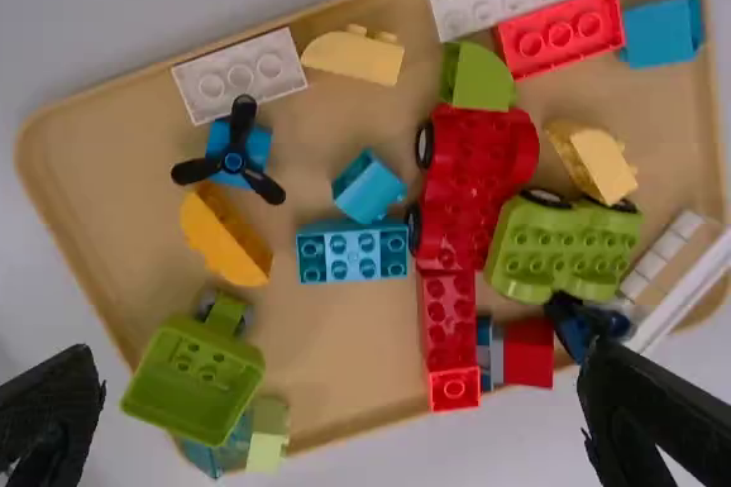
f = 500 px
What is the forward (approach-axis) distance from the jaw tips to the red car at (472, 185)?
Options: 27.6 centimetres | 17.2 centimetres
17.2 centimetres
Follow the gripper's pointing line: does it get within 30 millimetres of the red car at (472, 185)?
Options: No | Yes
No
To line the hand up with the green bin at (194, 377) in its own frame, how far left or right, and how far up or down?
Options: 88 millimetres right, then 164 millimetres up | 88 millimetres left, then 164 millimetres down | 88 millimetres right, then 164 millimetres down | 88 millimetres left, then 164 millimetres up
88 millimetres left, then 164 millimetres down
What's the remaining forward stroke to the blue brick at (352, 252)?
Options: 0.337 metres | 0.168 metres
0.168 metres
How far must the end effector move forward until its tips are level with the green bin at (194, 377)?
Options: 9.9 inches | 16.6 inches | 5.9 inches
5.9 inches
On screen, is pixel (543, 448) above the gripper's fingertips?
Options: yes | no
no
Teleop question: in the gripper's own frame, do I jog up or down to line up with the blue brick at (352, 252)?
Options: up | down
down
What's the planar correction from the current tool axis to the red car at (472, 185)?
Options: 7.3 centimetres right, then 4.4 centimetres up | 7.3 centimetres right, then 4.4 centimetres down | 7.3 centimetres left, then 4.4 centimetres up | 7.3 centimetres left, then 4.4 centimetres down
7.3 centimetres right, then 4.4 centimetres down
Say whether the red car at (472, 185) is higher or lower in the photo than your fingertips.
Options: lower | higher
higher
